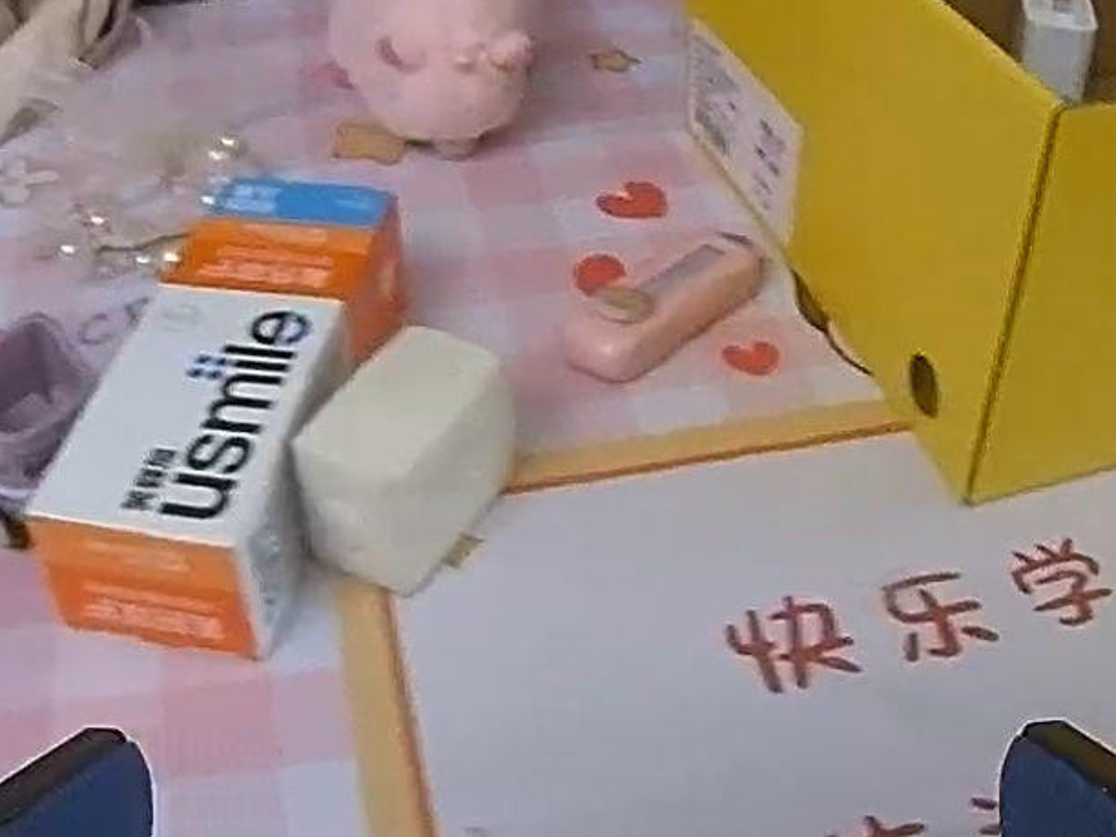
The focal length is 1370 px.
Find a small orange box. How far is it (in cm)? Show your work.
Location: (296, 258)
Edge pixels: (208, 206), (403, 289)
Apparent span = √((403 - 208)² + (289 - 206)²) = 212 px
True span ≈ 6.2 cm
Depth = focal length × true span / apparent span = 1370 × 6.2 / 212 = 40.1 cm
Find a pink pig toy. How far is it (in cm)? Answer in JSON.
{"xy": [436, 33], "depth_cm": 45.6}
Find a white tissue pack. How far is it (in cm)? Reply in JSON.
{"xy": [405, 480], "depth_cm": 30.8}
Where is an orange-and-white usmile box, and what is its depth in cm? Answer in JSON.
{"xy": [196, 458], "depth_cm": 30.5}
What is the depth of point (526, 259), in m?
0.44
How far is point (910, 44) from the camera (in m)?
0.33
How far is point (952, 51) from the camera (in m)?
0.31
